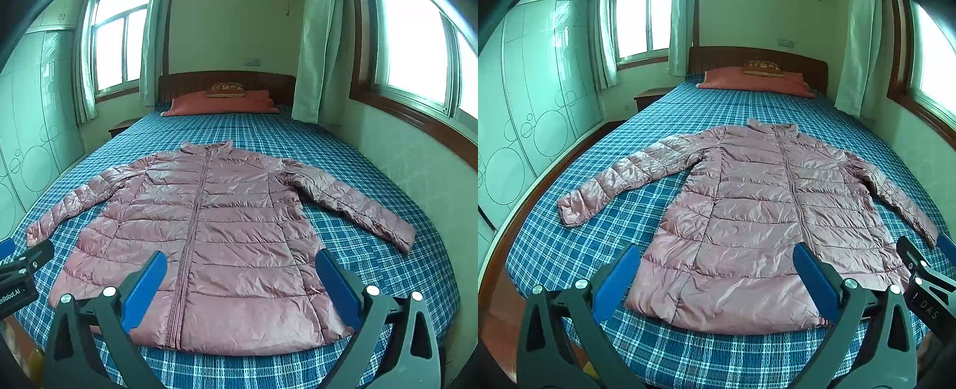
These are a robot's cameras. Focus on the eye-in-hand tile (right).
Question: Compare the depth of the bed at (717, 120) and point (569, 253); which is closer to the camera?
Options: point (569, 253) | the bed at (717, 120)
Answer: point (569, 253)

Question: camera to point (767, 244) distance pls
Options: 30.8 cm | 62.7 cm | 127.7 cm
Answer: 30.8 cm

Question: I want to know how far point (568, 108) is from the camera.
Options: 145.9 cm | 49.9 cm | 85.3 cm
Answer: 145.9 cm

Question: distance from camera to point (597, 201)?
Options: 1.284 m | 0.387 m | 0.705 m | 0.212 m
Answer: 0.387 m

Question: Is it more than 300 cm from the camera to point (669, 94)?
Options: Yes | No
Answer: No

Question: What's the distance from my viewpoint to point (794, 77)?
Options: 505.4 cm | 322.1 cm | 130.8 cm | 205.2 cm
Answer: 130.8 cm

